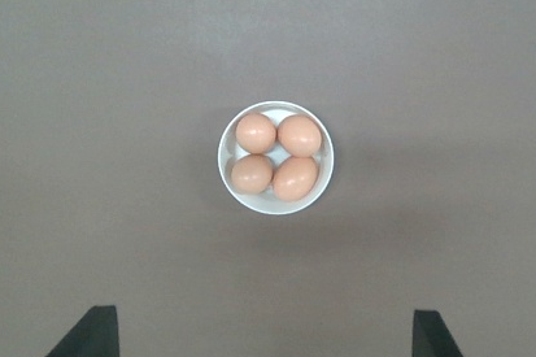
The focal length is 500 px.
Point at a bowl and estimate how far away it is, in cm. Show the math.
Position in the image: (266, 203)
Endpoints: (218, 158), (334, 158)
Size in the image = 334 − 218 = 116 px
True size ≈ 12.1 cm
Distance from the camera = focal length × true size ÷ size in the image = 500 × 12.1 ÷ 116 = 52.2 cm
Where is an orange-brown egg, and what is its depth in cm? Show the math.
Position in the image: (252, 173)
Endpoints: (231, 174), (271, 174)
Size in the image = 271 − 231 = 40 px
True size ≈ 4.1 cm
Distance from the camera = focal length × true size ÷ size in the image = 500 × 4.1 ÷ 40 = 51.2 cm
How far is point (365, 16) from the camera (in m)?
0.54
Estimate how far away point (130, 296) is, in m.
0.59
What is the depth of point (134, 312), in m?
0.59
